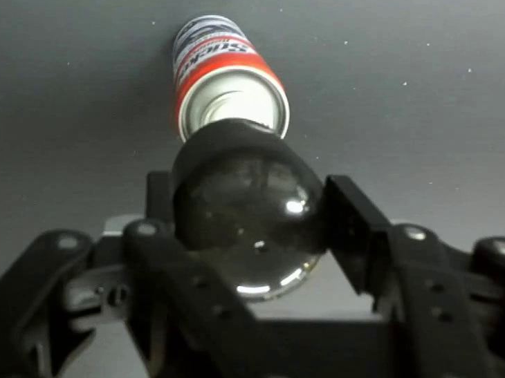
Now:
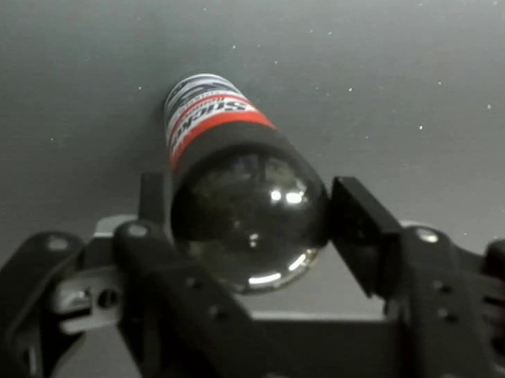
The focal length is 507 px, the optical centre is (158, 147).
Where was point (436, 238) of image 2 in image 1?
on the gripper
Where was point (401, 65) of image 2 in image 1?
[396, 24]
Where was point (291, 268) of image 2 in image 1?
moved
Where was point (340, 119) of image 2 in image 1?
[333, 69]
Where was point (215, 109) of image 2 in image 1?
[220, 49]
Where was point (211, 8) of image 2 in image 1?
out of view
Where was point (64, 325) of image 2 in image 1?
on the gripper
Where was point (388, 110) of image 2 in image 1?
[378, 65]
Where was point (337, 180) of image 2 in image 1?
on the gripper
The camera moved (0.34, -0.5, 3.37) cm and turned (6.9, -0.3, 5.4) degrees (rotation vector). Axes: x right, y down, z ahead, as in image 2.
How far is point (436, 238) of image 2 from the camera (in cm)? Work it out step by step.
Same point in image 1: it moves with the camera, so can't triangulate
Depth by eye ≈ 12.2 cm
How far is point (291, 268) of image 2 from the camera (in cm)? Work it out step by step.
Same point in image 1: it moved, so can't triangulate
Depth by eye ≈ 15.2 cm
